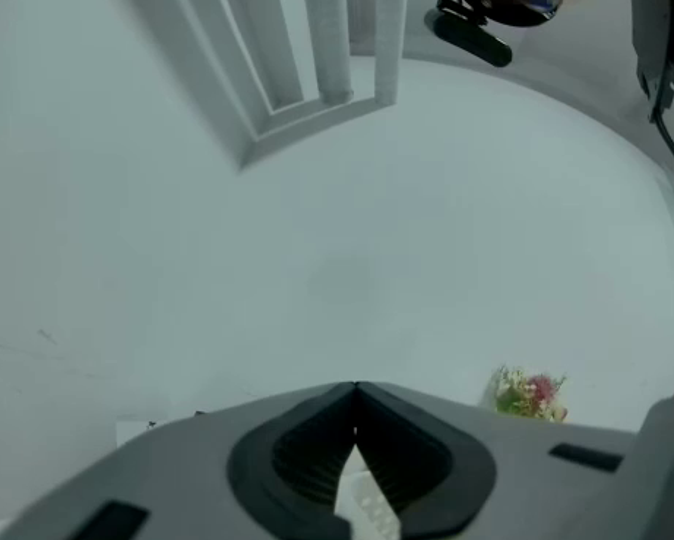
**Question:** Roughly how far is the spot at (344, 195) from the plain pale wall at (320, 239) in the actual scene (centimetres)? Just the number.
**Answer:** 15.7

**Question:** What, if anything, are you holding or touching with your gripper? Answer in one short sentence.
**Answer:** I can't see anything clearly held, though a pale dotted piece shows in the gap between the fingers.

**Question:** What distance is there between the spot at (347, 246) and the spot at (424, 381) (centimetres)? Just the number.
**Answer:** 39.4

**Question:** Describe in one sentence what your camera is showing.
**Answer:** The camera faces a mostly bare pale surface, with white slats and some black equipment near the top, a small bunch of pink, white and green flowers at the lower right, and my grey and black gripper along the bottom.

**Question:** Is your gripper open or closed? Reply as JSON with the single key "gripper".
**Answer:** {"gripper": "closed"}

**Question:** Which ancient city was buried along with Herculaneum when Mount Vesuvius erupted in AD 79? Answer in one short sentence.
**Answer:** The city of Pompeii was buried along with Herculaneum.

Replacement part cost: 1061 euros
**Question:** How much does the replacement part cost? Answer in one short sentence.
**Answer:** The replacement part costs 1061 euros.

